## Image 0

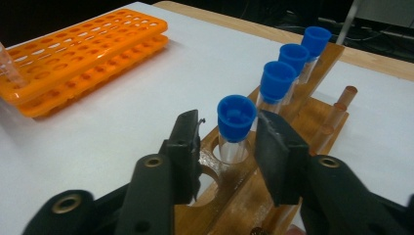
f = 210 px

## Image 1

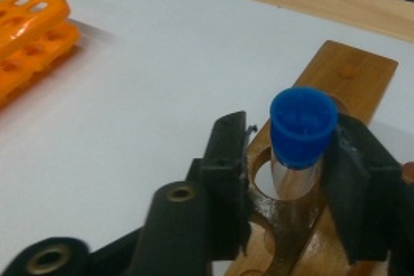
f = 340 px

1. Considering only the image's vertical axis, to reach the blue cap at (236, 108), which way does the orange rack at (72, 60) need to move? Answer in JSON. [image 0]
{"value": "down"}
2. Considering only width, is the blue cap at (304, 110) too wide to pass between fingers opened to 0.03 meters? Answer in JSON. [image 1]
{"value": false}
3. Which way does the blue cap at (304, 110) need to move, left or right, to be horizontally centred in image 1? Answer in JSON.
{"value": "left"}
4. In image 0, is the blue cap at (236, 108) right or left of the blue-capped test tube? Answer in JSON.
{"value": "left"}
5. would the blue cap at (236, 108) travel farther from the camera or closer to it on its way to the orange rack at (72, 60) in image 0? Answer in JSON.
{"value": "farther"}
